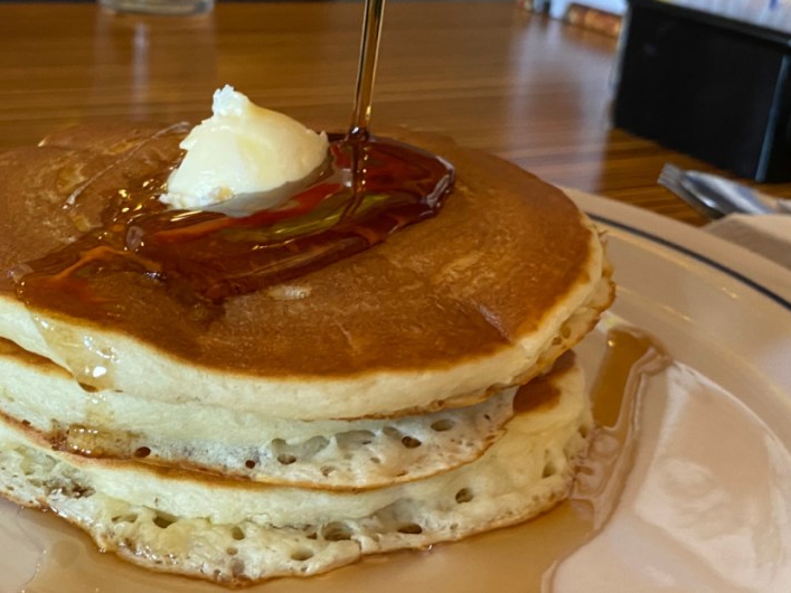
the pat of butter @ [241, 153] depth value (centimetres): 27.1
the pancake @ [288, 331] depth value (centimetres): 23.6
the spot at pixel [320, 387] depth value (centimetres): 22.7
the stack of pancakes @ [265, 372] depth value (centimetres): 22.8
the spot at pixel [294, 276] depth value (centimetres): 24.9
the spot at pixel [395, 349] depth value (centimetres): 23.5
